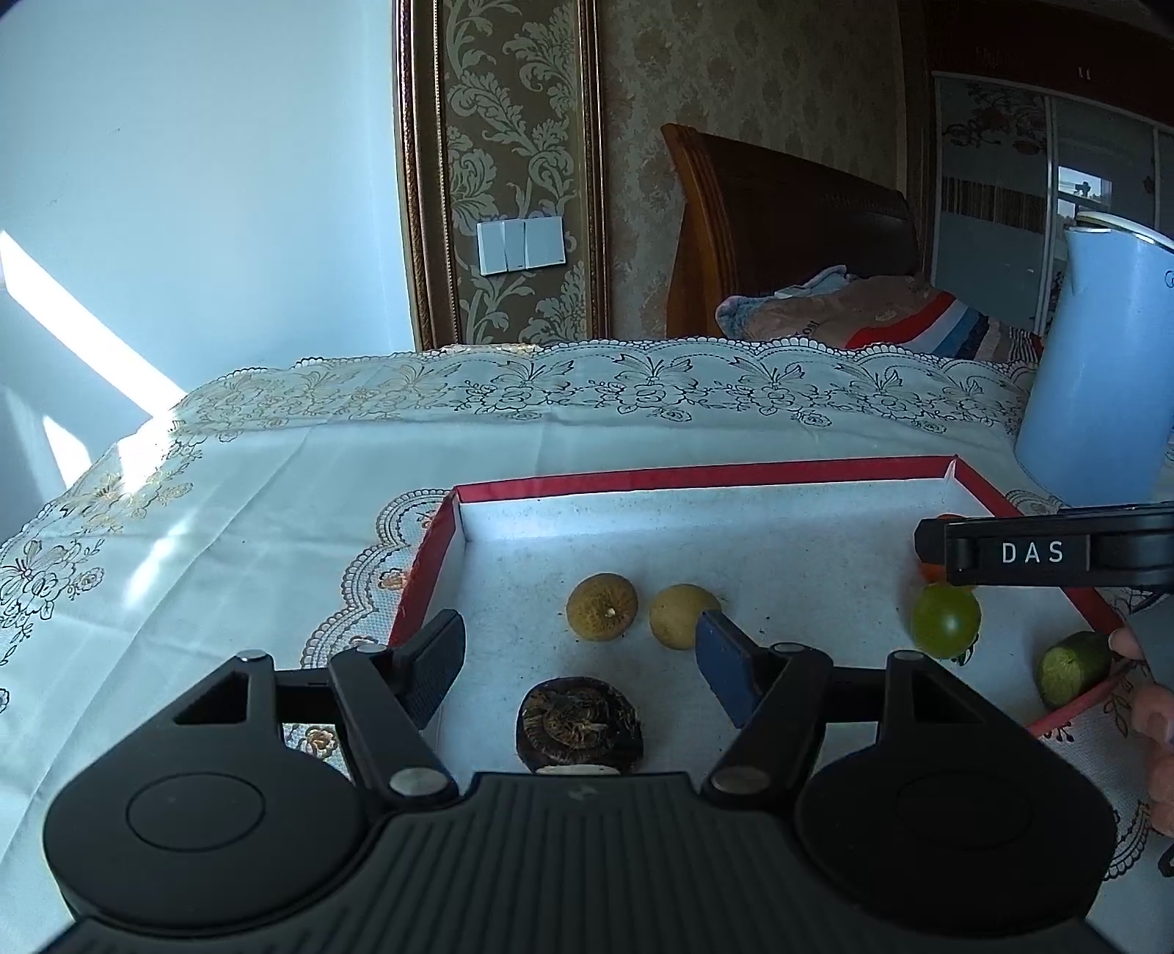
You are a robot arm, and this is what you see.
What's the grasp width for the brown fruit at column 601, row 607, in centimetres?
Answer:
3.0 centimetres
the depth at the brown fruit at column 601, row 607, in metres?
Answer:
About 0.220 metres.
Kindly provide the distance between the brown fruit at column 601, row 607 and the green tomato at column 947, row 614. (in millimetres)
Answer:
Roughly 149 millimetres.
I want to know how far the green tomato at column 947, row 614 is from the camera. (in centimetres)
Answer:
Roughly 19.0 centimetres.
